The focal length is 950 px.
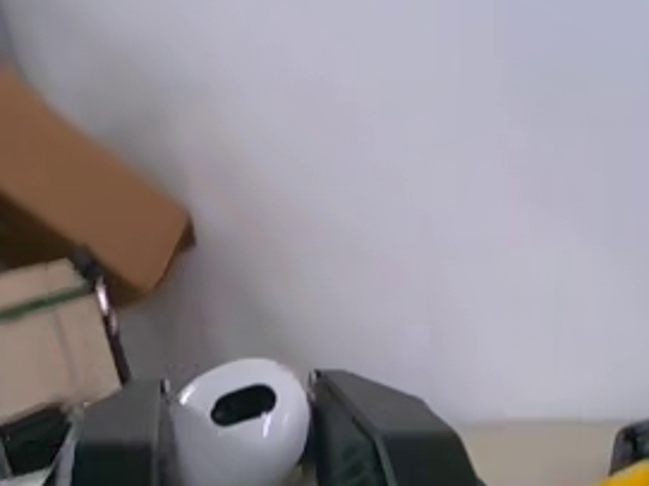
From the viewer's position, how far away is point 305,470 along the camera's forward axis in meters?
0.097

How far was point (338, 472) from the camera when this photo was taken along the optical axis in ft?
0.272

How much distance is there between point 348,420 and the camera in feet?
0.275

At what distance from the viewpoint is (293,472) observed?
0.097 metres

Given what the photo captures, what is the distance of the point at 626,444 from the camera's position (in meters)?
0.682

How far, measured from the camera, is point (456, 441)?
0.077 m

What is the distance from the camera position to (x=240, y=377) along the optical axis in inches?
3.89

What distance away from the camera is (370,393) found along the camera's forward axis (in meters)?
0.088

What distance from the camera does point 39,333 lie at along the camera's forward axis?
1.053m
